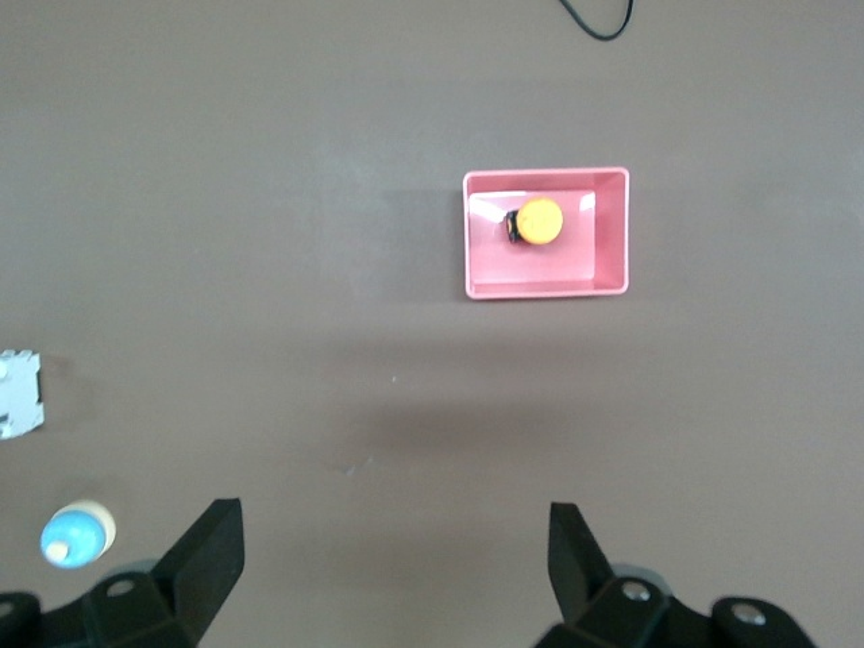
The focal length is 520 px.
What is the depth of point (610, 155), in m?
0.512
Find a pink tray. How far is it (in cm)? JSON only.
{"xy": [583, 263], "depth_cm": 52.4}
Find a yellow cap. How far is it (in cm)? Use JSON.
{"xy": [537, 219], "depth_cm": 43.9}
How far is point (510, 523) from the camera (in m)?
0.558
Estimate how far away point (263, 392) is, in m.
0.538
